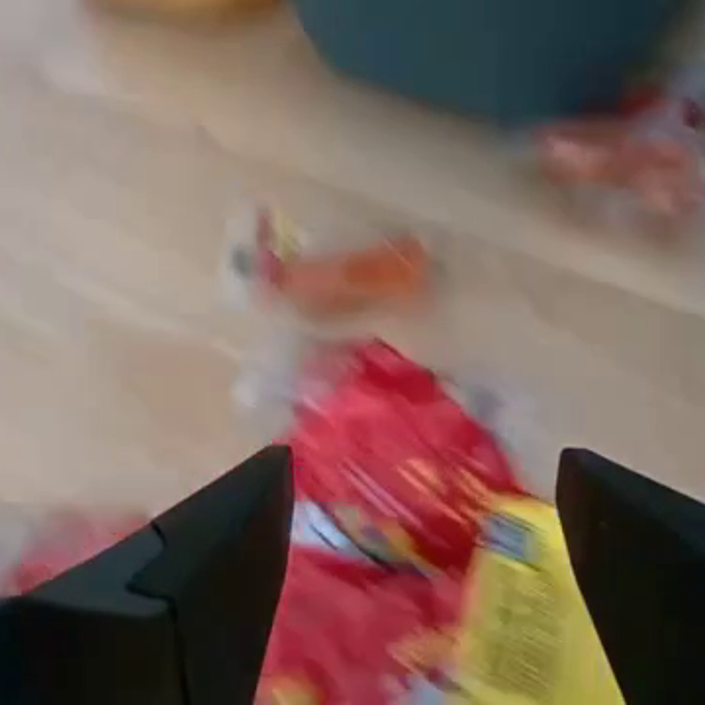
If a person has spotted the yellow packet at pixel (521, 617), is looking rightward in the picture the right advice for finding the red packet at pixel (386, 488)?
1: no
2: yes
1
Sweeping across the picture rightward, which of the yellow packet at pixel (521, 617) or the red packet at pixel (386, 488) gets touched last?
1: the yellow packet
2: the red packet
1
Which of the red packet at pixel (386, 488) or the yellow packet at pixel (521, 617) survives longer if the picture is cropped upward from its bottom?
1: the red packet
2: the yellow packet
1
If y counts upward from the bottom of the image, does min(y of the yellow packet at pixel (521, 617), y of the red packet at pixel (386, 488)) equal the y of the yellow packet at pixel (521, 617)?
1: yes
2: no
1
